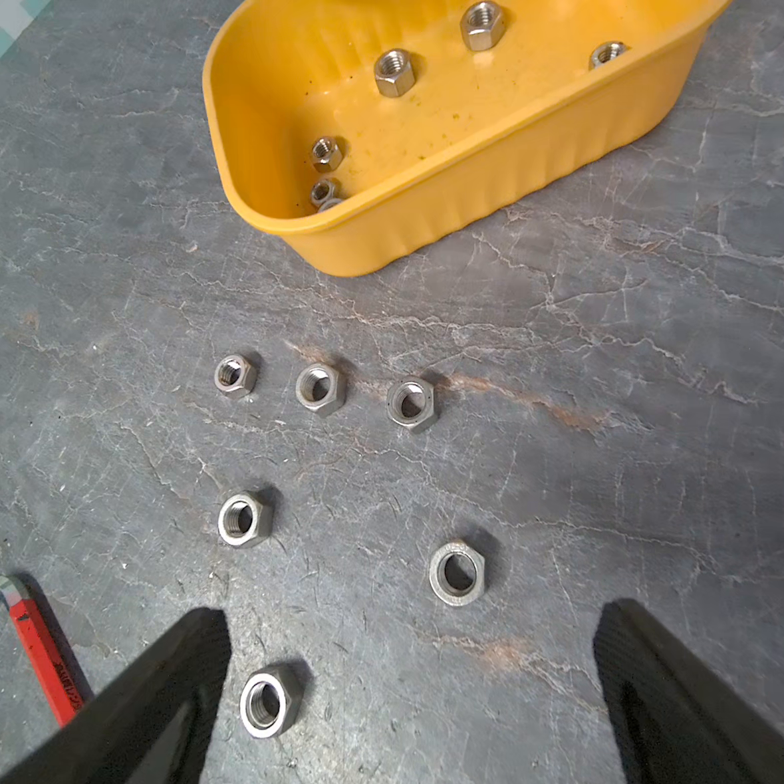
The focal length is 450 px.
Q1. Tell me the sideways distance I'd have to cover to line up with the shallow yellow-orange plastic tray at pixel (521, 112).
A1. Roughly 4.5 cm to the right for the shallow yellow-orange plastic tray.

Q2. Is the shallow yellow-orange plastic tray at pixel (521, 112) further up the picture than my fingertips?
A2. Yes.

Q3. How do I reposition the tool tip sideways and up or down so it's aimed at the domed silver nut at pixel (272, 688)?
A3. Slide 6.6 cm to the left and 12.1 cm down.

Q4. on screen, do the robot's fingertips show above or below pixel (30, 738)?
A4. In the picture, the robot's fingertips are above pixel (30, 738).

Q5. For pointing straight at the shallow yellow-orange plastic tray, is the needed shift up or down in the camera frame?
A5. Move up in the image.

